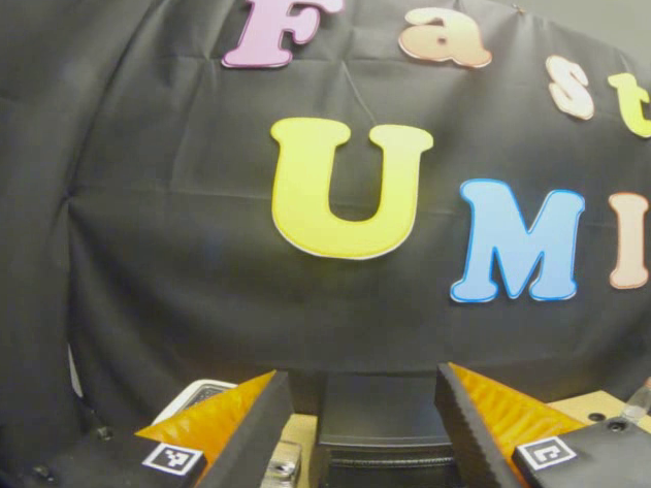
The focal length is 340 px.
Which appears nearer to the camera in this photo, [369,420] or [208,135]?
[369,420]

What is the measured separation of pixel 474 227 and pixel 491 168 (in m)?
0.17

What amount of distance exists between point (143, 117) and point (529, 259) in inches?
40.31

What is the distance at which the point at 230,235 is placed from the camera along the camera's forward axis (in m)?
0.69

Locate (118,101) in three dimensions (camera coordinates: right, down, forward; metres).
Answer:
(-0.562, -0.412, 0.671)

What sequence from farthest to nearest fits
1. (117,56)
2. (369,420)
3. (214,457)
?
(117,56)
(369,420)
(214,457)

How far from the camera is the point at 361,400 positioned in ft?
1.60

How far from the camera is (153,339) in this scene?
722 mm

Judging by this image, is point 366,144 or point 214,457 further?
point 366,144

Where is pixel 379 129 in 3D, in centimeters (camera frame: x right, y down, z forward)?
(11.5, -28.7, 68.2)

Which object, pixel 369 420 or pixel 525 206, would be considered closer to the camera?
pixel 369 420

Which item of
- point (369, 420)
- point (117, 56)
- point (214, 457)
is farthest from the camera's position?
point (117, 56)

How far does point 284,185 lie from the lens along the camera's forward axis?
2.246ft

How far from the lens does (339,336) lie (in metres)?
0.69

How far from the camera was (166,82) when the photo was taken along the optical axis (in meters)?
0.70

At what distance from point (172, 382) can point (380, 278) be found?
61.9 centimetres

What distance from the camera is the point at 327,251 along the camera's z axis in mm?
675

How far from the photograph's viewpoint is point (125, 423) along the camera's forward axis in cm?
71.6

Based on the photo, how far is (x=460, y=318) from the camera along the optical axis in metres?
0.68

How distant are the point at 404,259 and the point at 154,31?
102.4 cm

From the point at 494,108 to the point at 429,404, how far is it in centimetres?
75.9

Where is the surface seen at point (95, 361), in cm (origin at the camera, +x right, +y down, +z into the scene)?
(-63.8, 37.1, 68.9)

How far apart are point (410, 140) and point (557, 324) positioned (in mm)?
641
